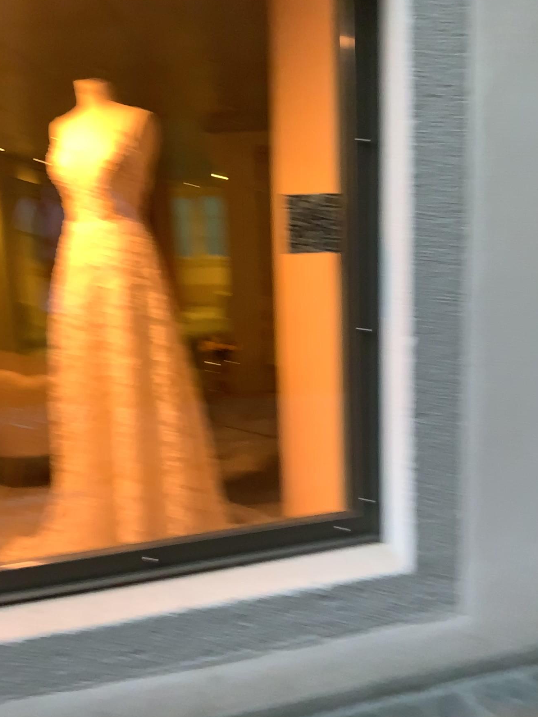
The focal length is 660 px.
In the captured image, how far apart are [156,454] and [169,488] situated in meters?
0.14

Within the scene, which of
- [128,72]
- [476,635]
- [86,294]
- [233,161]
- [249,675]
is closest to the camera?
[249,675]

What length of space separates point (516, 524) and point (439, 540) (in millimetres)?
237

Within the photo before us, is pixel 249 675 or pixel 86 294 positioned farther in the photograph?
pixel 86 294

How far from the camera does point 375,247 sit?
65.3 inches

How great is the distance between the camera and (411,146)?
154 cm

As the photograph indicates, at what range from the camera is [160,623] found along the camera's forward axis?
5.16ft

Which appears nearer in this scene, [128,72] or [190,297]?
[128,72]

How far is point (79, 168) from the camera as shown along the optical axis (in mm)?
2170

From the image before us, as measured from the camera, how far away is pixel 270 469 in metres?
3.58

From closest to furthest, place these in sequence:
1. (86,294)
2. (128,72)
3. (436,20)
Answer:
(436,20), (86,294), (128,72)

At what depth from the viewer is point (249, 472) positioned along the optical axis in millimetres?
3532

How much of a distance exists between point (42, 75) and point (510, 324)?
3766 millimetres

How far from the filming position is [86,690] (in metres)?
1.54

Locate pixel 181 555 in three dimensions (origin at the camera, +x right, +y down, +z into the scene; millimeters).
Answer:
(-229, 516, 1723)

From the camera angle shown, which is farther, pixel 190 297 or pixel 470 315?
pixel 190 297

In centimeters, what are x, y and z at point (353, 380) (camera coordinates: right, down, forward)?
(23, 6, 176)

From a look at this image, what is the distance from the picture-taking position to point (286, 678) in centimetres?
169

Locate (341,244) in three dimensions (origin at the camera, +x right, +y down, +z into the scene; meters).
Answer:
(0.19, -0.30, 1.73)

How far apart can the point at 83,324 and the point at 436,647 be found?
147cm

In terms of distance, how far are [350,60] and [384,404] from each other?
86 centimetres

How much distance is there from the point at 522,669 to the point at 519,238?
1184 mm

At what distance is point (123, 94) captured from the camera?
4.13 meters
